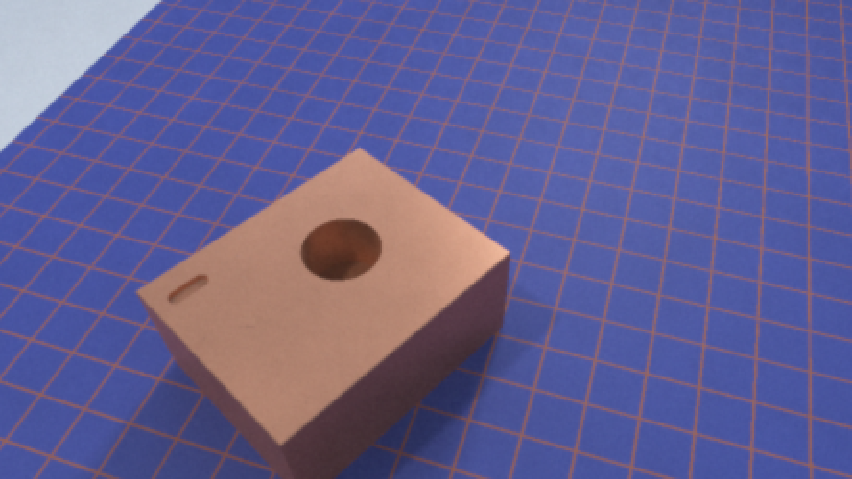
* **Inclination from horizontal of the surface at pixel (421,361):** 90°
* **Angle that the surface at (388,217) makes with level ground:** 0°
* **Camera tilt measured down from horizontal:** 49°
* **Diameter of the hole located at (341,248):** 3.6 cm
